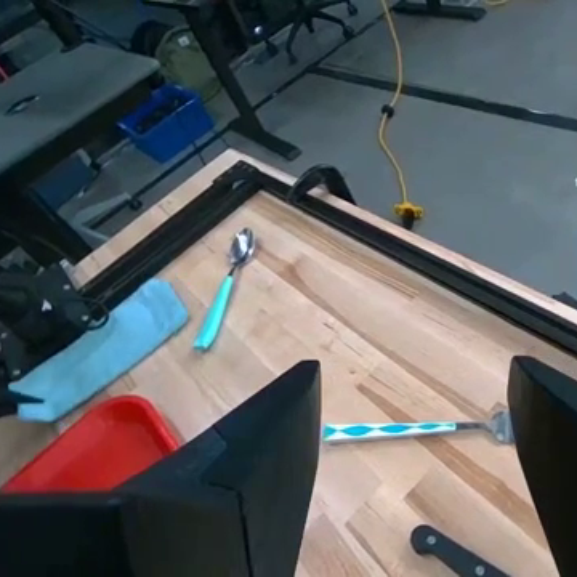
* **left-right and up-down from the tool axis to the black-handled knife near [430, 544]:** right 3.8 cm and down 25.4 cm
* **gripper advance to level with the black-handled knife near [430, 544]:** 19.6 cm
